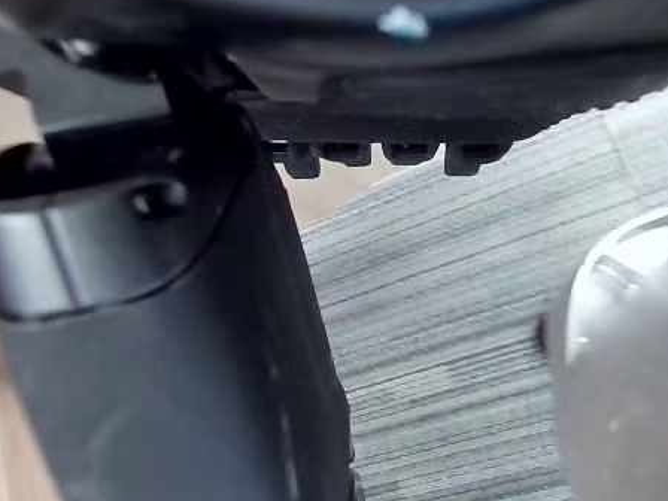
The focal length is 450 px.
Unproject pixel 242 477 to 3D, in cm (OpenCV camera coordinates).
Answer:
(-1.0, 2.4, 4.7)

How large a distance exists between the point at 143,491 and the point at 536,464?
0.58 meters

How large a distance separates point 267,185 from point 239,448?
30 millimetres

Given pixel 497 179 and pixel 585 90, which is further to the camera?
pixel 497 179

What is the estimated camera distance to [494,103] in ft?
0.21

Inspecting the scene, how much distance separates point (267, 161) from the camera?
2.30 inches

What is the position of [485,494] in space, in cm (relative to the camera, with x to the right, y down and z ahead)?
(18.2, 29.4, 53.5)

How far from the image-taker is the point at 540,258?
538 millimetres

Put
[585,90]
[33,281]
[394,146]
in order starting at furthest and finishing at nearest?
[394,146] → [585,90] → [33,281]

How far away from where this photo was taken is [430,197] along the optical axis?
0.60 m

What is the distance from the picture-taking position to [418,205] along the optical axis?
0.60 m

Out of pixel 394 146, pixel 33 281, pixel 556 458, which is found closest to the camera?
pixel 33 281

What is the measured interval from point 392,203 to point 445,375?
0.24 meters

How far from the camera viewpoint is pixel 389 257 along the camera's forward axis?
61.2cm

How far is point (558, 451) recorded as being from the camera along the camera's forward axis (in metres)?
0.51

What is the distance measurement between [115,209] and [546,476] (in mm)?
604

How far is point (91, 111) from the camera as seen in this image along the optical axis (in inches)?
1.77

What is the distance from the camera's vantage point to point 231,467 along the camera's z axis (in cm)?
4.6

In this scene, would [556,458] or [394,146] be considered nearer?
[394,146]

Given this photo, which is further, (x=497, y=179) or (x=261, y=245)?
(x=497, y=179)

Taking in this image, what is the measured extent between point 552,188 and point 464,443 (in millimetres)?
332

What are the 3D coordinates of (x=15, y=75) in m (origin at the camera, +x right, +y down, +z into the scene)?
(-0.033, -0.018, 0.046)
